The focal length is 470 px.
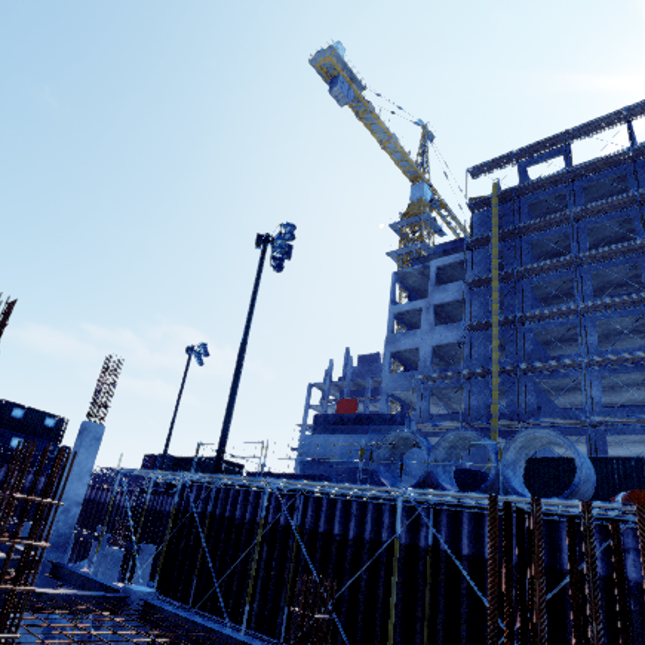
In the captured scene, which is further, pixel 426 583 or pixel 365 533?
pixel 365 533

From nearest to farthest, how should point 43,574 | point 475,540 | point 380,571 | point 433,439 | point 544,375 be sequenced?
point 475,540 < point 380,571 < point 43,574 < point 544,375 < point 433,439

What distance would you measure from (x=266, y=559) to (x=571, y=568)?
13.5 metres

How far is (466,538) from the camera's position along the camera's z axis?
422 inches

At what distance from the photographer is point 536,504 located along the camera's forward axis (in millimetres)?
1684

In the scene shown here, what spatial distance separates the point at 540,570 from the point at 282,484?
37.8ft

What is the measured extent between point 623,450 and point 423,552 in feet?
102

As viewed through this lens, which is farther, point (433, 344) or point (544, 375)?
point (433, 344)

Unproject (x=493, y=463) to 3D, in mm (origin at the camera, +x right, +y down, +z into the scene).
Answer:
(4020, 3397, 11661)

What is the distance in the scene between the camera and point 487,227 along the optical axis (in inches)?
1724

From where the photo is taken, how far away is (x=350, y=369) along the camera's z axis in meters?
78.1

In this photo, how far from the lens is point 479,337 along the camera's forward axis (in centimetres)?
3957

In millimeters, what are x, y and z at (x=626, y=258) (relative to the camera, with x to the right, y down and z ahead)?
(20988, -4337, 35483)

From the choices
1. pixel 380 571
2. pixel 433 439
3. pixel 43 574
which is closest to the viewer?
pixel 380 571

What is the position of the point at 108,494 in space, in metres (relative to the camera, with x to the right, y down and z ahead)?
(-20.23, 16.31, 42.52)

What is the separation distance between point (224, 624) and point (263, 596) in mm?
1347

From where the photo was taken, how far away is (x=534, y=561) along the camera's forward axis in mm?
1615

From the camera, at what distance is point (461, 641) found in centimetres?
989

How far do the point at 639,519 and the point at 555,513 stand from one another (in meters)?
9.95

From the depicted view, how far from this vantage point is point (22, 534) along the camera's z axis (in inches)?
982

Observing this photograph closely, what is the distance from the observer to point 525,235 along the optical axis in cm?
4083

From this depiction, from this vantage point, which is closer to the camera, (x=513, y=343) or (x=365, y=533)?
(x=365, y=533)

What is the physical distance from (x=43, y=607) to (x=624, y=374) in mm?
34553
